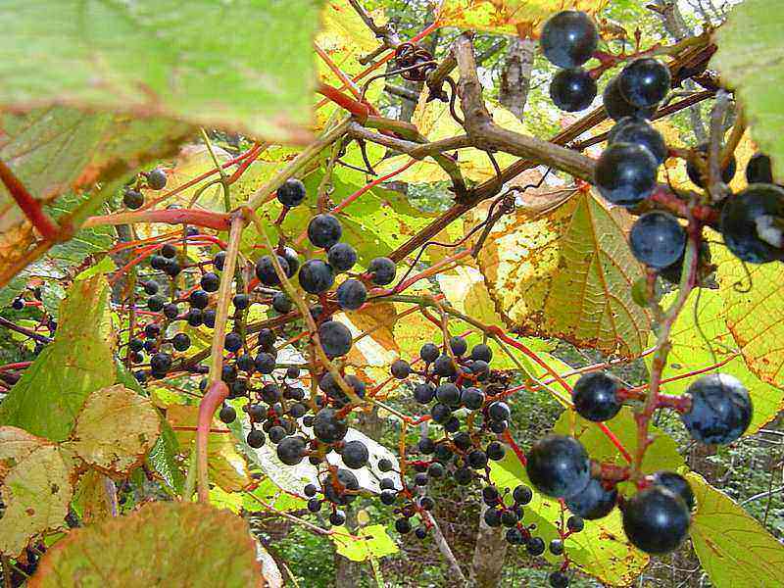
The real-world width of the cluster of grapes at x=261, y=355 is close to 7.1 centimeters.
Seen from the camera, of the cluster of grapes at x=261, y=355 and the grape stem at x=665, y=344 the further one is the cluster of grapes.
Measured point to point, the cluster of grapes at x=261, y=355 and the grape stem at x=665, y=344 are 14.4 centimeters apart.
